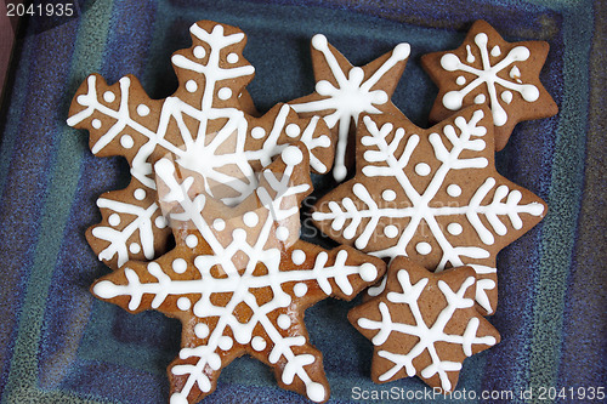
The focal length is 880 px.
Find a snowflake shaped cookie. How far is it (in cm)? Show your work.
Location: (242, 279)
Edge pixels: (130, 311), (351, 248)
Span in the image = √((351 − 130)² + (311 − 248)²) = 230 px
Actual span ≈ 7.9 cm
Distance = focal length × actual span / span in the image = 880 × 7.9 / 230 = 30.2 cm
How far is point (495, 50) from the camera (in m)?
0.326
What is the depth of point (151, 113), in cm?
31.4
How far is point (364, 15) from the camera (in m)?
0.340
